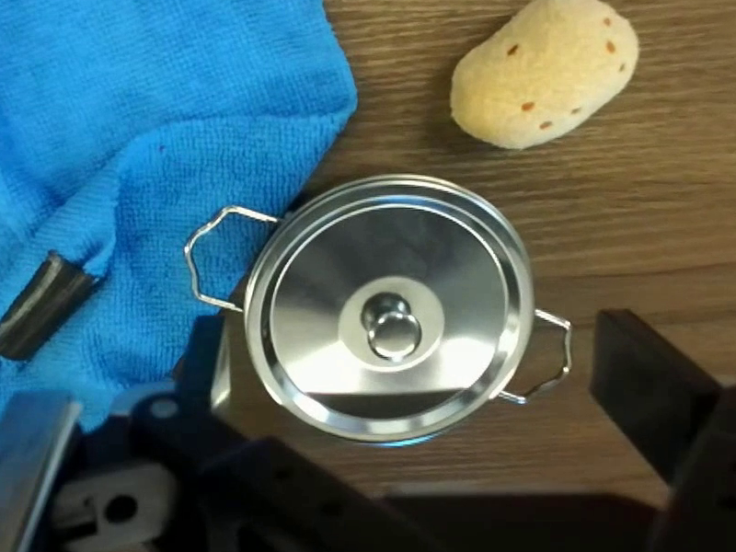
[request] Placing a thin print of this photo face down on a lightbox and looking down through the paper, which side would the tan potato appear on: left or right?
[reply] Left
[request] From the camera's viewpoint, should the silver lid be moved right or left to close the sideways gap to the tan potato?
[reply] Right
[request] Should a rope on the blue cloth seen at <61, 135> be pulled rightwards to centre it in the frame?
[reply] Yes
